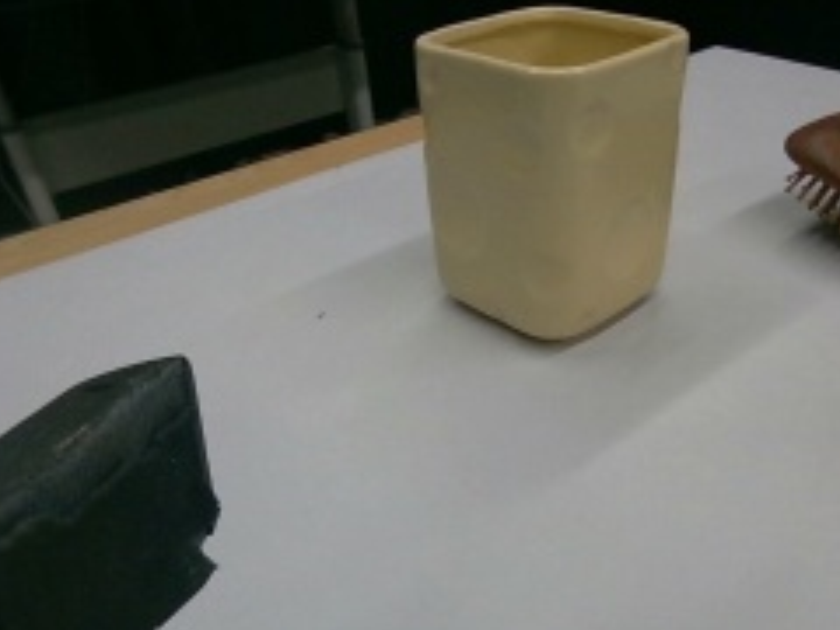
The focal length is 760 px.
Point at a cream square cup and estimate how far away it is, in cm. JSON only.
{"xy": [551, 82], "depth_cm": 24.4}
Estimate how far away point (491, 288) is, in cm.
31.1
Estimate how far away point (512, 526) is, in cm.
24.0
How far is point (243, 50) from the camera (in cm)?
170.9
